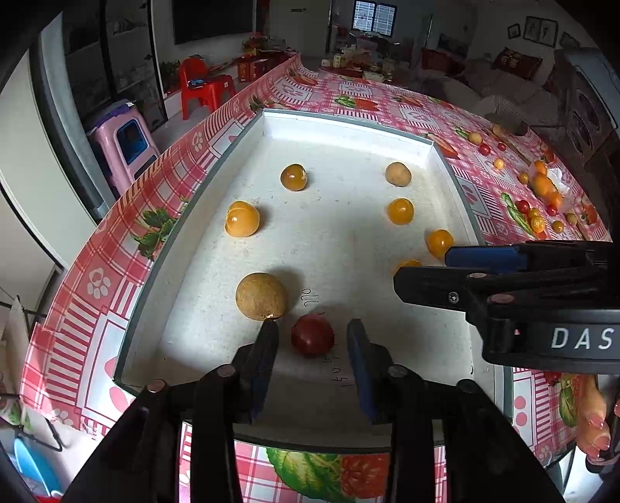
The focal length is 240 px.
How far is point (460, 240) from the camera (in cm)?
17.2
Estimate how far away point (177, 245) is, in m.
0.131
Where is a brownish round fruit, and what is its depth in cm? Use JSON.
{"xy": [259, 296], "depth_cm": 11.6}
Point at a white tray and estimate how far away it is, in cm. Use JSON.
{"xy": [328, 238], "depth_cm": 17.1}
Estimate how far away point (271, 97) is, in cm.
31.9
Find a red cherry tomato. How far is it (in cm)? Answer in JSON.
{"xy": [313, 332], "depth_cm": 11.1}
